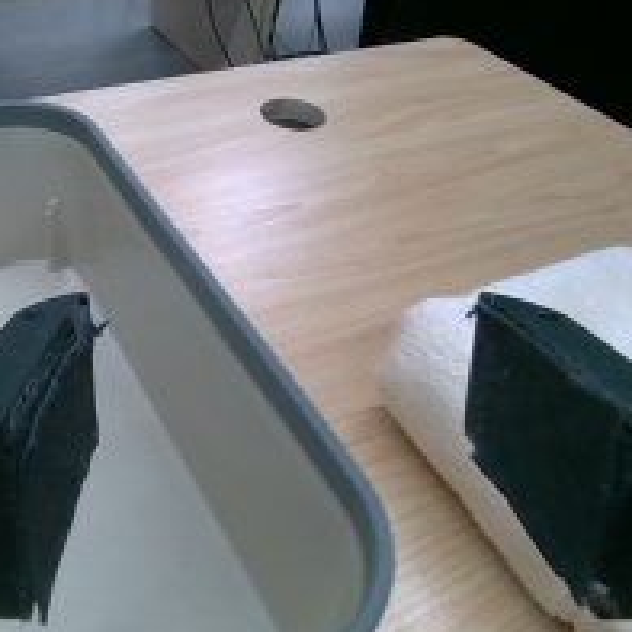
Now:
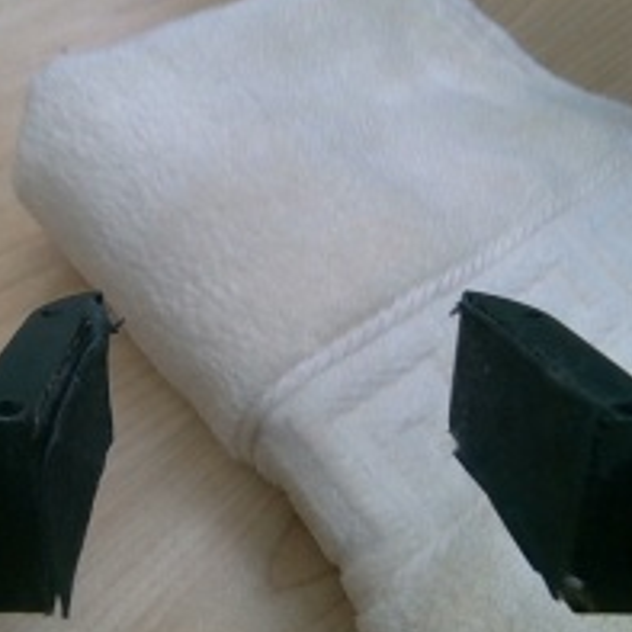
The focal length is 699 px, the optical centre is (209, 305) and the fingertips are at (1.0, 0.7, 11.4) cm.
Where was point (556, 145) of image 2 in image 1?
out of view
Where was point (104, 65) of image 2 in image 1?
[461, 310]
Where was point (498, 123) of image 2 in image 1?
out of view
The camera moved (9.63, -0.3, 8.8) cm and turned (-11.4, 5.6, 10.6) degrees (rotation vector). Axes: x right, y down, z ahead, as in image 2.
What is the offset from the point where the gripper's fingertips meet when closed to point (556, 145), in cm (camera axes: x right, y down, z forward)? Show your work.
In image 1: out of view, so can't triangulate
Depth by eye ≈ 19.7 cm
Right of the camera = (x - centre x) * depth / focal length = (556 - 209) * 19.7 / 699 = 9.8 cm
Down from the camera = (y - centre y) * depth / focal length = (145 - 305) * 19.7 / 699 = -4.5 cm
Offset = (right, down, depth) - fingertips = (9.8, -4.5, 19.7) - (1.0, 0.7, 11.4) = (8.8, -5.2, 8.3) cm
Between the fingers? no
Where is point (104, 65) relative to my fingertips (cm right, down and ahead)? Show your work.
In image 1: (461, 310)
Lens distortion: small
With the camera's turn undone = (461, 310) rotated by (11.4, -5.6, -10.6) degrees = (375, 131)
Parallax in x = 375 - 104 = 271 px
Pixels from centre = 375 - 209 = 166 px
Depth = (focal length * move right - pixels from centre * move ahead) / parallax = (699 * 9.63 - 166 * 8.8) / 271 = (6731.37 - 1460.8) / 271 = 5270.57 / 271 = 19.4 cm
Right of the camera = (x - centre x) * depth / focal length = (104 - 209) * 19.4 / 699 = -2.9 cm
Down from the camera = (y - centre y) * depth / focal length = (65 - 305) * 19.4 / 699 = -6.7 cm
Offset = (right, down, depth) - fingertips = (-2.9, -6.7, 19.4) - (1.0, 0.7, 11.4) = (-3.9, -7.4, 8.0) cm
Between the fingers? no
